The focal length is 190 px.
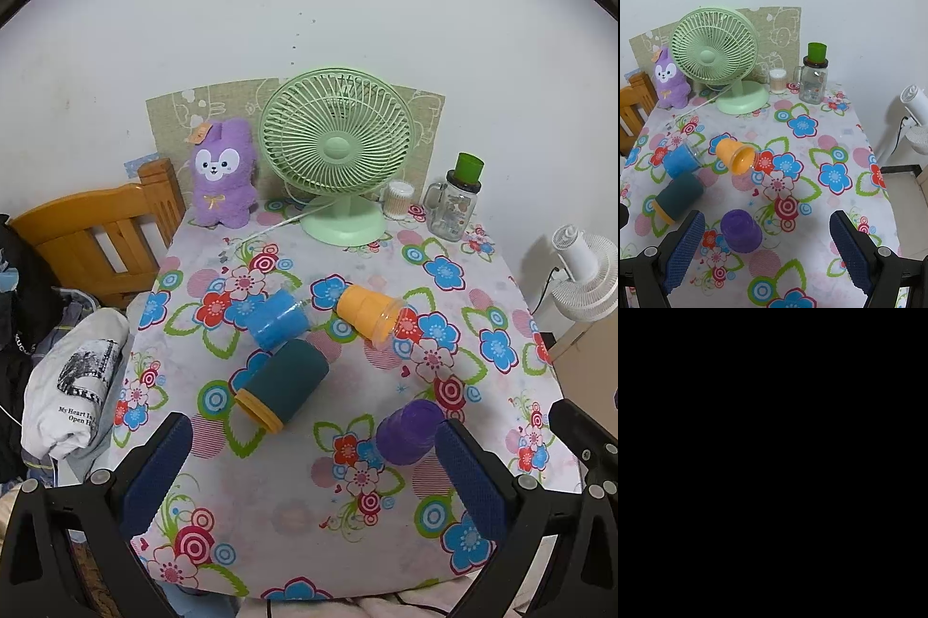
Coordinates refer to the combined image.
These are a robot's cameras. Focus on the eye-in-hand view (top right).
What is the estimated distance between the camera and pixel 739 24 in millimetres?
321

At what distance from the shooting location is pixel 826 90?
2.054 ft

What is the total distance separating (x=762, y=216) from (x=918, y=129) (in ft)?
2.259

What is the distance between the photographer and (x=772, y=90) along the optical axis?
615 millimetres

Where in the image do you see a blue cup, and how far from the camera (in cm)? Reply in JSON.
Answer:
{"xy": [681, 158], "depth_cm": 38.1}

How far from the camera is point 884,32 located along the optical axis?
484 millimetres

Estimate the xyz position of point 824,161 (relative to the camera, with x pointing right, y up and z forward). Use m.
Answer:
(0.119, -0.018, 0.437)

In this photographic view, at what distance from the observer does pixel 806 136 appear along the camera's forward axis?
0.488 metres

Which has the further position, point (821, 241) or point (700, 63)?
point (700, 63)

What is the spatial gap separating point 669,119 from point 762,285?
1.846 ft

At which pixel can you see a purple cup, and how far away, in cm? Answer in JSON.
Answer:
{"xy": [741, 235], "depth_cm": 26.2}

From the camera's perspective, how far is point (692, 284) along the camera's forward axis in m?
0.267

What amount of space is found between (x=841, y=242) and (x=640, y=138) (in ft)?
2.127

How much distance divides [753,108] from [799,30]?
301mm

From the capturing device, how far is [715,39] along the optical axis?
32.7 centimetres

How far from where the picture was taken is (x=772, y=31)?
0.510 metres

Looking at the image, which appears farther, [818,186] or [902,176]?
[902,176]

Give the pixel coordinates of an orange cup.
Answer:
[738, 155]

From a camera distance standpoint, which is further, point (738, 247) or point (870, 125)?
point (870, 125)

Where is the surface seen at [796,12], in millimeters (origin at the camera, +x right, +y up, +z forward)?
(73, 439, 458)
